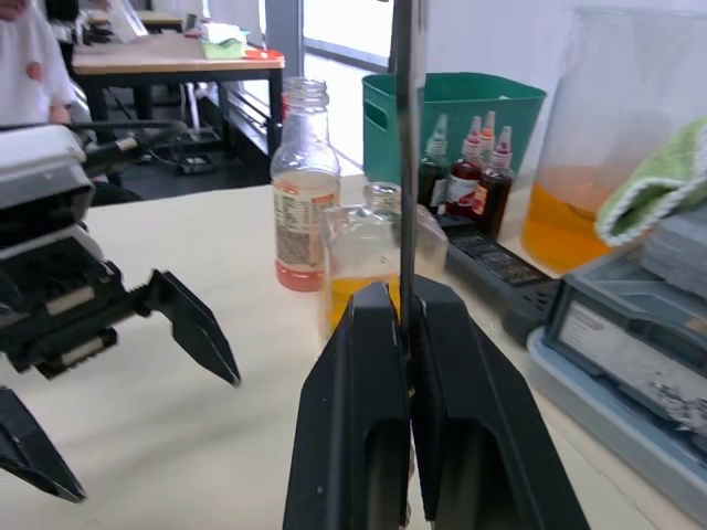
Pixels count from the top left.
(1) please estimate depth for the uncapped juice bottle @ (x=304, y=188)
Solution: Roughly 37.7 centimetres.
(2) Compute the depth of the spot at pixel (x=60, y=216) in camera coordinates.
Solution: I'd estimate 18.5 centimetres.
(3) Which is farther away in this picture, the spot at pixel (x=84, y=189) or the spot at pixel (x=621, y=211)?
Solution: That would be the spot at pixel (x=621, y=211).
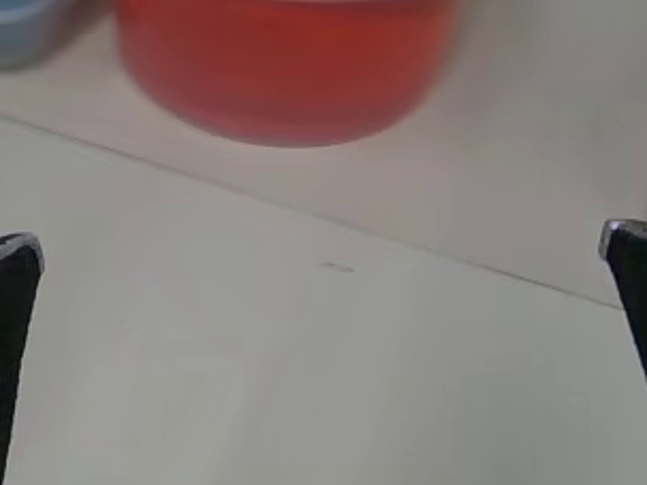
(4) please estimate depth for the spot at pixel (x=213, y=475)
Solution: Roughly 25.5 centimetres.
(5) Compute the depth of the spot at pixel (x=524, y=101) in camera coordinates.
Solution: I'd estimate 40.1 centimetres.
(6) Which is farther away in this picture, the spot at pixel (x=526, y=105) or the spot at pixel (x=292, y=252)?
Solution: That would be the spot at pixel (x=526, y=105).
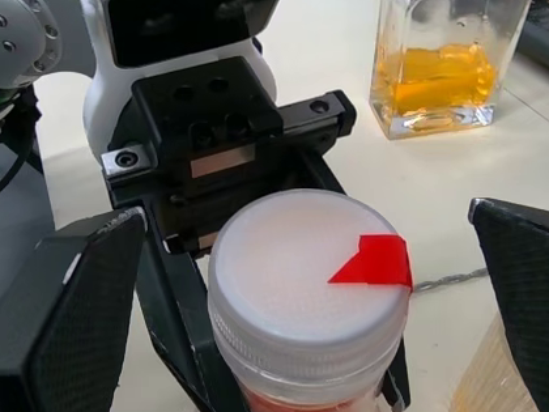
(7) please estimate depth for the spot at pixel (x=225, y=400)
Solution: Roughly 11.7 centimetres.
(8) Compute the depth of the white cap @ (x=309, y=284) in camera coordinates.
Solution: I'd estimate 10.0 centimetres.
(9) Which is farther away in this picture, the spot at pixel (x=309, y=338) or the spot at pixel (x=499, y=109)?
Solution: That would be the spot at pixel (x=499, y=109).
